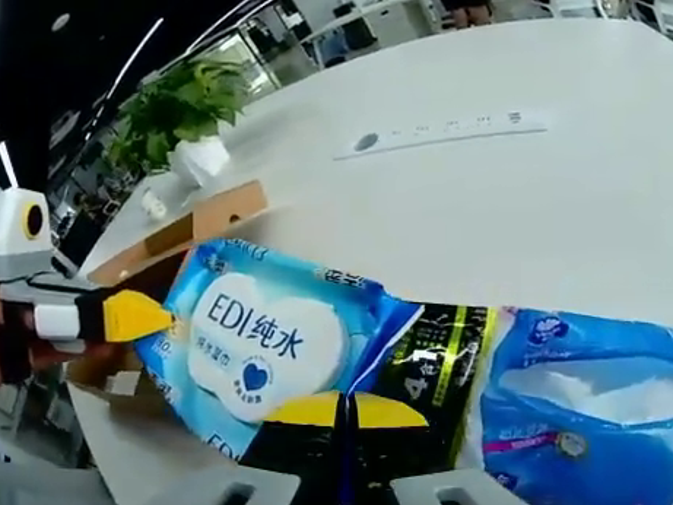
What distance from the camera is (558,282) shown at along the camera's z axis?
177 millimetres

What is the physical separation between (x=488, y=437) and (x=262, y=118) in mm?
949

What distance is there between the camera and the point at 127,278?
0.349 m

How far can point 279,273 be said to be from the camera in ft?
0.555

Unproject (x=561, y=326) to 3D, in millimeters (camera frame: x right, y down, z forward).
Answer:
(103, 35, 112)

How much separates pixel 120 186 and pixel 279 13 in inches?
170.85

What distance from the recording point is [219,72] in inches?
23.12

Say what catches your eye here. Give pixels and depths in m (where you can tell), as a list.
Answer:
- black-and-green pack [435, 358]: 0.190 m
- blue pouch [593, 390]

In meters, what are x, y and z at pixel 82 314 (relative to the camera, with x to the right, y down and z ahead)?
(-0.153, 0.038, 0.137)

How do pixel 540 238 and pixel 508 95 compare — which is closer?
pixel 540 238

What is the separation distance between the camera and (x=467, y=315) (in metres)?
0.198

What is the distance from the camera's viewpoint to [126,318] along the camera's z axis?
6.17 inches

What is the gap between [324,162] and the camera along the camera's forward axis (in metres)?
0.453

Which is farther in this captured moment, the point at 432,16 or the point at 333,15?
the point at 333,15

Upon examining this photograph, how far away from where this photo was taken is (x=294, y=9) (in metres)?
4.176

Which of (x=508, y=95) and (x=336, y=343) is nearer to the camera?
(x=336, y=343)

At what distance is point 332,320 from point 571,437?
0.123 metres

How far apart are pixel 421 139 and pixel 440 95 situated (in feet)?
0.443
